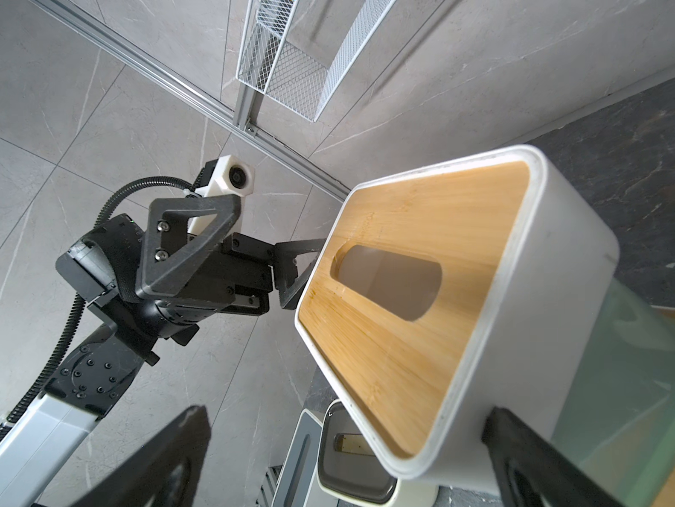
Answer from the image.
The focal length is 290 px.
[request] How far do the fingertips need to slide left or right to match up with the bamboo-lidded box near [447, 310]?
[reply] From here, 3.5 cm right.
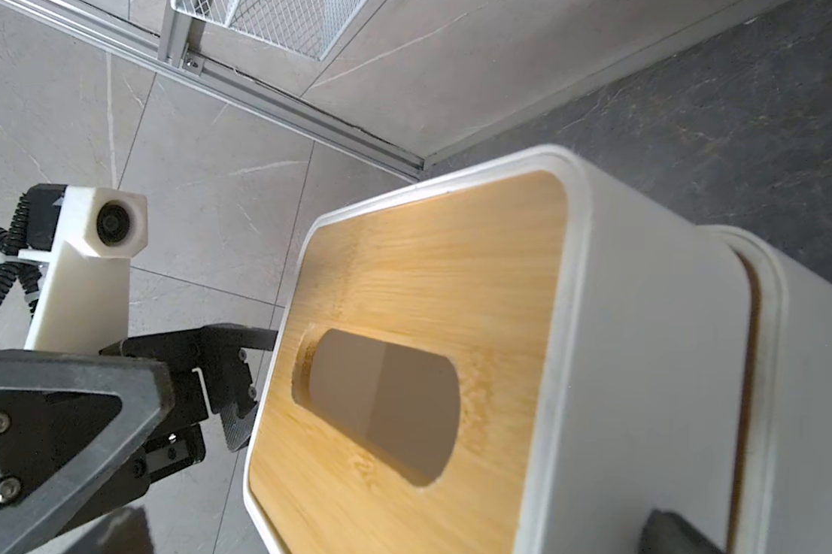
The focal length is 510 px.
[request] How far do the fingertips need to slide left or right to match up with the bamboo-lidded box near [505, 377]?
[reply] From here, 2.0 cm right.
